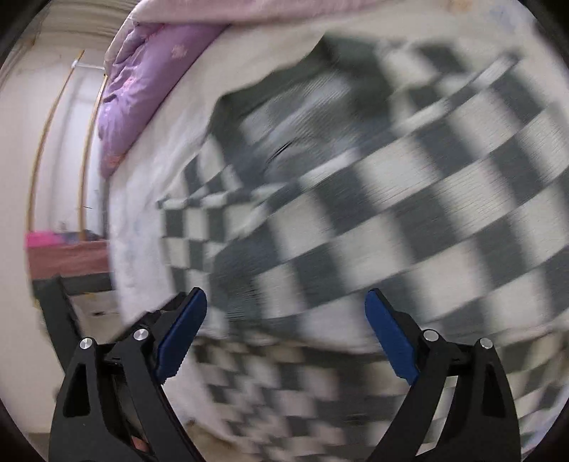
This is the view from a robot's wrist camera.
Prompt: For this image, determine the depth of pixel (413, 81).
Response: Roughly 142 millimetres.

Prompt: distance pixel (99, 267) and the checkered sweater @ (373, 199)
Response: approx 1506 millimetres

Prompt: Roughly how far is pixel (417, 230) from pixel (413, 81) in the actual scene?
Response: I'd say 142 millimetres.

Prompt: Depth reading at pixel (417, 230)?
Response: That's 155 millimetres.

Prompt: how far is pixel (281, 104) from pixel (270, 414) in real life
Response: It's about 446 millimetres.

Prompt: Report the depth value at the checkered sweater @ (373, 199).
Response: The checkered sweater @ (373, 199) sits about 177 millimetres away.

